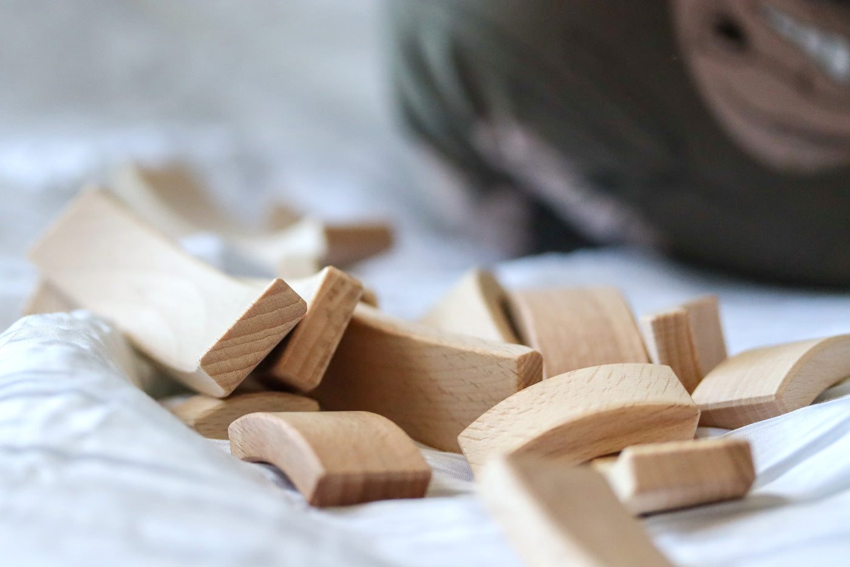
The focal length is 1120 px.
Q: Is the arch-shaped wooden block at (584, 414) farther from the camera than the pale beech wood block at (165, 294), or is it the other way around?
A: The pale beech wood block
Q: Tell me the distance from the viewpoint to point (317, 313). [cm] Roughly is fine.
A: Roughly 32 cm
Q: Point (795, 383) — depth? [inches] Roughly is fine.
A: Roughly 13 in
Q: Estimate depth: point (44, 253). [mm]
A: Roughly 438 mm
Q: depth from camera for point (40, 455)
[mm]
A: Roughly 264 mm
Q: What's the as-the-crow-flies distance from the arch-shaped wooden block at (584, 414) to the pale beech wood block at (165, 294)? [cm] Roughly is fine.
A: Roughly 17 cm
